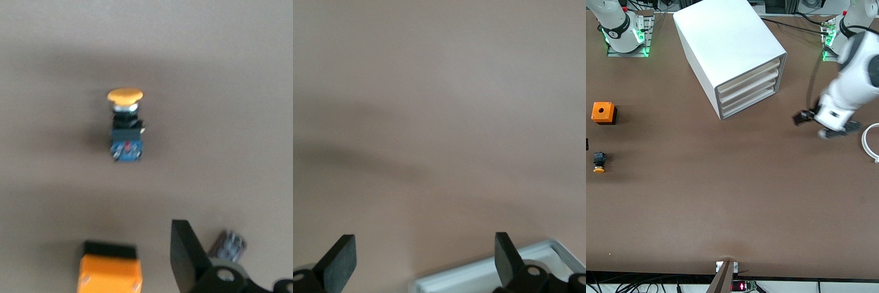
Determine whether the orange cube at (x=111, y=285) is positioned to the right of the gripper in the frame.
Yes
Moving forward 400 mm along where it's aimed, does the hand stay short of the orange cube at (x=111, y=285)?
No
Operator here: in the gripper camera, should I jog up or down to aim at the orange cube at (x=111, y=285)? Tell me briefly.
Down, in its own frame.
